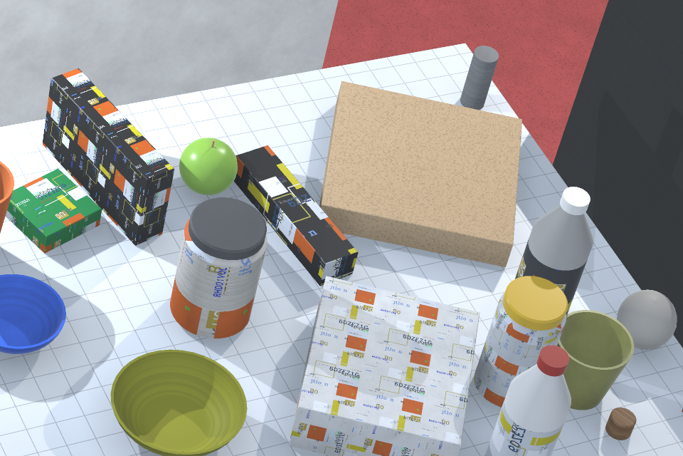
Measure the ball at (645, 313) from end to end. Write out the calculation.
Actual size ≈ 6.5 cm
Opposite edges: (633, 293), (664, 343)
Apparent size = √((664 − 633)² + (343 − 293)²) = 59 px
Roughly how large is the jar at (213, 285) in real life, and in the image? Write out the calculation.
Actual size ≈ 15.4 cm
Opposite edges: (202, 336), (234, 198)
Apparent size = √((234 − 202)² + (336 − 198)²) = 142 px
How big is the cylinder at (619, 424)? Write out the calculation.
Actual size ≈ 3.5 cm
Opposite edges: (614, 438), (626, 409)
Apparent size = √((626 − 614)² + (438 − 409)²) = 31 px
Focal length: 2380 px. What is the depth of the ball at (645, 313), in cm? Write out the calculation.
Distance = focal length × actual size / apparent size = 2380 × 6.5 / 59 = 262.2 cm
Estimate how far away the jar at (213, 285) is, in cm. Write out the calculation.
Distance = focal length × actual size / apparent size = 2380 × 15.4 / 142 = 258.1 cm
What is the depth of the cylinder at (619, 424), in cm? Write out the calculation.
Distance = focal length × actual size / apparent size = 2380 × 3.5 / 31 = 268.7 cm
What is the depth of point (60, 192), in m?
2.633
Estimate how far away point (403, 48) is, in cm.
443.3
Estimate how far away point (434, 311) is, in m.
2.560
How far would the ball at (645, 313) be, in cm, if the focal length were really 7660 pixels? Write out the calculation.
Distance = focal length × actual size / apparent size = 7660 × 6.5 / 59 = 843.9 cm
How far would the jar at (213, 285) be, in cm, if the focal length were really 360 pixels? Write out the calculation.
Distance = focal length × actual size / apparent size = 360 × 15.4 / 142 = 39.0 cm
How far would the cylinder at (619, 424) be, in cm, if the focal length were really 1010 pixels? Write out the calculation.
Distance = focal length × actual size / apparent size = 1010 × 3.5 / 31 = 114.0 cm
